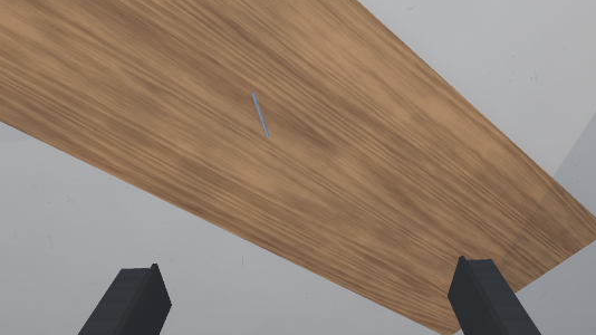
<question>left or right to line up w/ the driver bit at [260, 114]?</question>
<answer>Left.</answer>
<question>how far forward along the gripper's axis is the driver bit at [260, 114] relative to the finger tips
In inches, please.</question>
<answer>Approx. 7.0 in.</answer>
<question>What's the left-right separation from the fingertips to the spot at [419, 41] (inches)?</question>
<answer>3.2 in right.</answer>
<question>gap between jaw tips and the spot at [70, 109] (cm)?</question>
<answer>Approx. 26.0 cm.</answer>
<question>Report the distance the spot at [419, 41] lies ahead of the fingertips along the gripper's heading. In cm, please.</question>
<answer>Approx. 18.3 cm.</answer>
